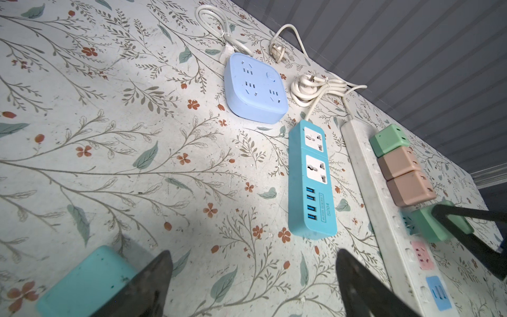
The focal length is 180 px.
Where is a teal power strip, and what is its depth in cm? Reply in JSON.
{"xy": [312, 217], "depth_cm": 20.8}
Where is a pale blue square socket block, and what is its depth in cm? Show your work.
Location: (256, 96)
Edge pixels: (224, 80), (287, 99)
Size in the image = sqrt((287 - 224)^2 + (99 - 80)^2) = 66 px
Physical size ≈ 10.1 cm
Distance = focal length * physical size / size in the image = 180 * 10.1 / 66 = 27.5 cm
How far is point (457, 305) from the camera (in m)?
0.29
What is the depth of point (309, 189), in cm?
22.5
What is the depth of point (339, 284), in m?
0.09
